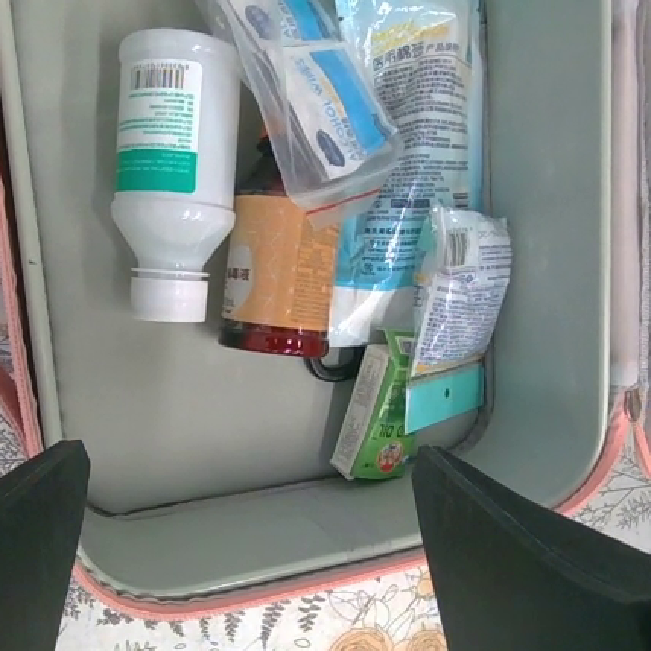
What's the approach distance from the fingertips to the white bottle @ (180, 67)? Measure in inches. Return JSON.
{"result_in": 5.5}
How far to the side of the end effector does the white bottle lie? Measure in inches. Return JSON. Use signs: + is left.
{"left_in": 1.0}
